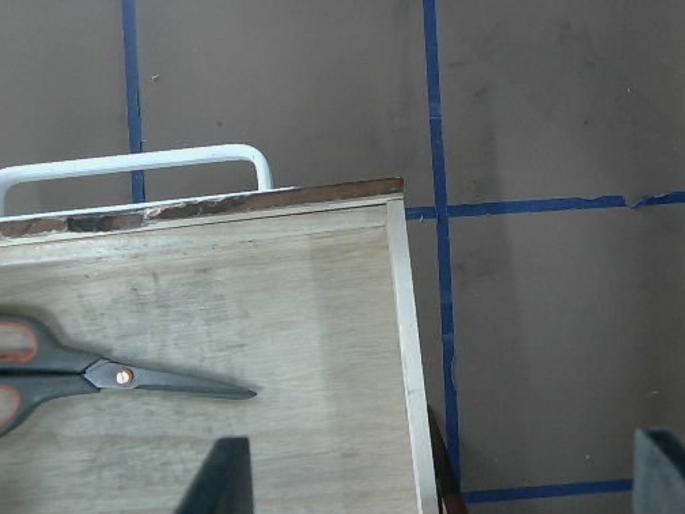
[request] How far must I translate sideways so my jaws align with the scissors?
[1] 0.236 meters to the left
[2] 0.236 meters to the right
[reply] 1
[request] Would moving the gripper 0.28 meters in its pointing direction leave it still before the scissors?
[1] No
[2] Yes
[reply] 1
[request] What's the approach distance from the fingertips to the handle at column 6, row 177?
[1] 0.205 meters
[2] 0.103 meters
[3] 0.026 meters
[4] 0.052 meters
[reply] 1
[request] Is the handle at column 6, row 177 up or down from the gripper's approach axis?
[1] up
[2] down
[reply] 1
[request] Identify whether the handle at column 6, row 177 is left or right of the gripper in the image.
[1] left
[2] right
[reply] 1
